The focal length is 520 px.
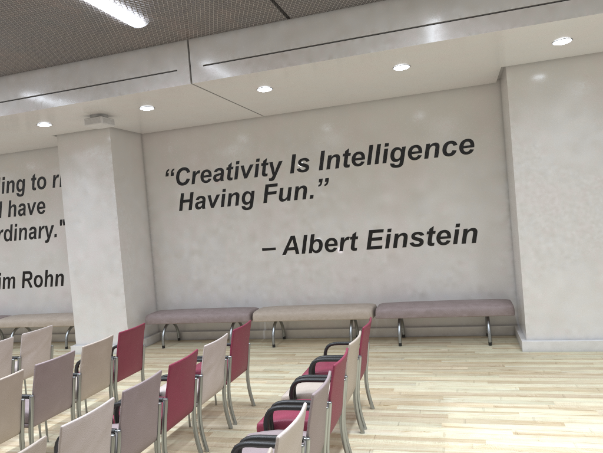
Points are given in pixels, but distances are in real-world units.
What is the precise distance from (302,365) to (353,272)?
1855 mm

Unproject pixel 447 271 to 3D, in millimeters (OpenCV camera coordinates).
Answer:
(2113, 635, 7539)

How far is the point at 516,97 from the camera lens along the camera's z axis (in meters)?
6.40

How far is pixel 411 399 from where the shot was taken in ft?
16.9

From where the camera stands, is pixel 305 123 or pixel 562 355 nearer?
pixel 562 355

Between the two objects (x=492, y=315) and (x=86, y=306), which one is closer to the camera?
(x=492, y=315)

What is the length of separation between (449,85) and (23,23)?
203 inches

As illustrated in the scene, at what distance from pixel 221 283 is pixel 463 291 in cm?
379

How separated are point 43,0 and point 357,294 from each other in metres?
5.46

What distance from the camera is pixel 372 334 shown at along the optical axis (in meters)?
7.83

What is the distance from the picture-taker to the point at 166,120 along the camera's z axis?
7.84 metres

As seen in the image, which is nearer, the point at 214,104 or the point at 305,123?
the point at 214,104

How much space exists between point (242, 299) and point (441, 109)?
4231 millimetres

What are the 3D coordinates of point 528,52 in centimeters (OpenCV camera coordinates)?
(254, -195, 584)

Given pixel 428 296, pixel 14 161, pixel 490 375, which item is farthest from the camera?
pixel 14 161

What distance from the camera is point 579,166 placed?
6.23 metres

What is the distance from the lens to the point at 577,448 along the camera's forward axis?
389 centimetres

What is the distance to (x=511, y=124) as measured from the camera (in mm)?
6425

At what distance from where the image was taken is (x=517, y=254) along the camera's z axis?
22.0 ft

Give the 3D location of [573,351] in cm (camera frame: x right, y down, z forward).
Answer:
(327, 150, 627)

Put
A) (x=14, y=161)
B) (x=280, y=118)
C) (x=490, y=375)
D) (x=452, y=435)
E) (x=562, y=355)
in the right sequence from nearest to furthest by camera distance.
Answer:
(x=452, y=435)
(x=490, y=375)
(x=562, y=355)
(x=280, y=118)
(x=14, y=161)

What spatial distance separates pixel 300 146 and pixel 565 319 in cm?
435

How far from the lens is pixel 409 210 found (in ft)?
25.1
